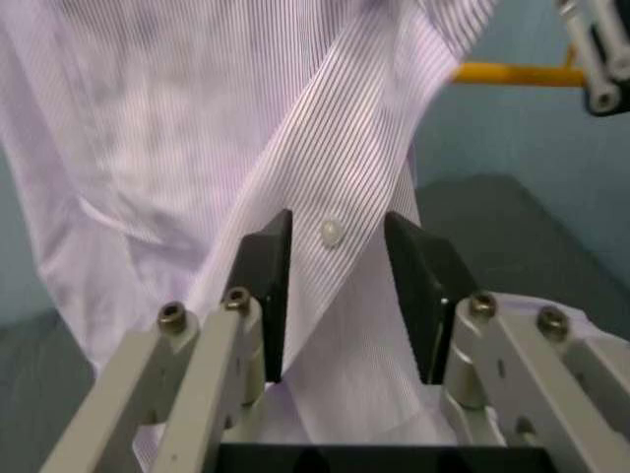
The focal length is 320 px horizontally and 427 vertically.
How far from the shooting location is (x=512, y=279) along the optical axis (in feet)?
1.764

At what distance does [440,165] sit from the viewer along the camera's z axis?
69.3cm

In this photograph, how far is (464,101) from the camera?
62.3 cm

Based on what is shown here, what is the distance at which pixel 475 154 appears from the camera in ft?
2.267

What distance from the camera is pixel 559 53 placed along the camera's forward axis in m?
0.536

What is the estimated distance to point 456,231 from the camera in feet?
2.015

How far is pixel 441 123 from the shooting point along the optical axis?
2.105 feet
